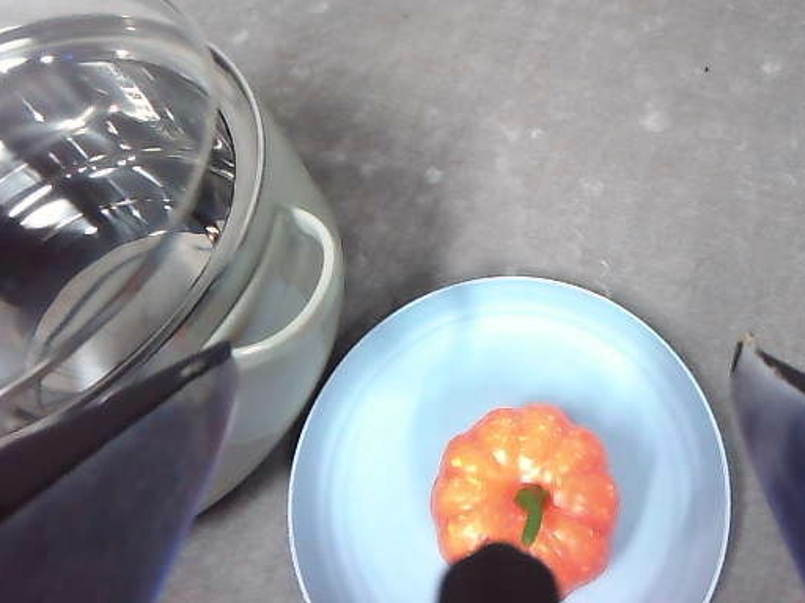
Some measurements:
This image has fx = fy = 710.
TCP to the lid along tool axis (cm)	26.3
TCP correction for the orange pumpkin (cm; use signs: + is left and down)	[-1.6, 13.1]
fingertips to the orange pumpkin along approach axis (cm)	11.7
